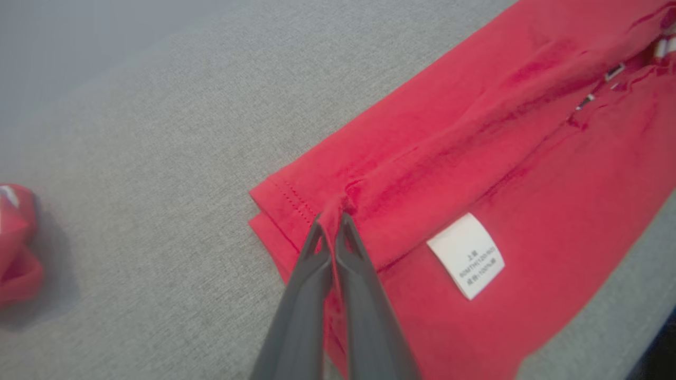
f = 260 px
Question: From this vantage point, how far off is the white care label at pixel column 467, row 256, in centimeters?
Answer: 11.8

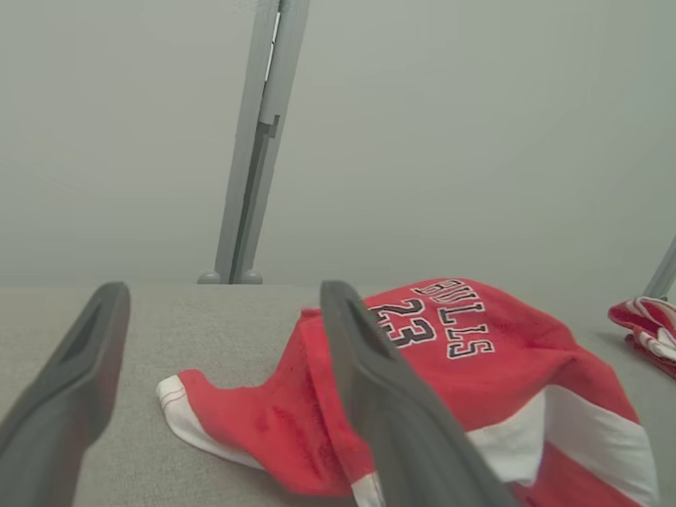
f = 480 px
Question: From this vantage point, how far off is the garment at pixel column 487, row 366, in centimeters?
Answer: 26.6

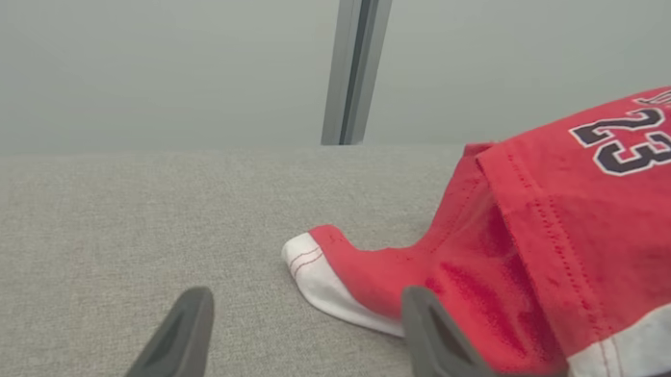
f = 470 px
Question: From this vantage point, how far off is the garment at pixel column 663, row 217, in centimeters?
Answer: 16.5

